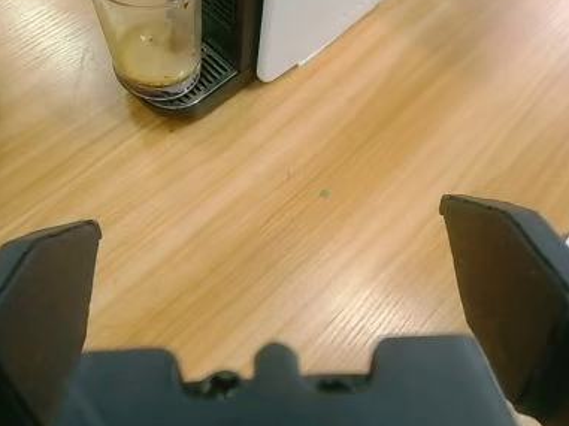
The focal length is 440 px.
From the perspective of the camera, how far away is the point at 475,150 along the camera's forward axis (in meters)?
0.40

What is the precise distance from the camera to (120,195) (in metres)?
0.34

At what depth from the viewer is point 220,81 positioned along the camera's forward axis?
365 millimetres

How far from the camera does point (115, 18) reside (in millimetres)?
289

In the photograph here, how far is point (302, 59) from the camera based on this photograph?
415 millimetres

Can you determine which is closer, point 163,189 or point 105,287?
point 105,287

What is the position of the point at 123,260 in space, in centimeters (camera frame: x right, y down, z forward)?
(-11.6, 3.4, 31.2)

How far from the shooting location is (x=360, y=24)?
0.45m

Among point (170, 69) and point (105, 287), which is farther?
point (170, 69)

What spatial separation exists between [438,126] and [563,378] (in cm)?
35.8

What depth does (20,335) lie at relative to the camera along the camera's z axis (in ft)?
0.26

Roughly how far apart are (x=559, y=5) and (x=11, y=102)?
1.824 feet

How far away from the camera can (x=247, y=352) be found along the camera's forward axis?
0.29 metres

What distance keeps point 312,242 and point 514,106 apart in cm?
24.6

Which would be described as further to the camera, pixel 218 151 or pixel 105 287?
pixel 218 151

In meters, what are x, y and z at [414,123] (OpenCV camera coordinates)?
(0.115, -0.079, 0.408)

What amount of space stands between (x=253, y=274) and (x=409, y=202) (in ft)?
0.47
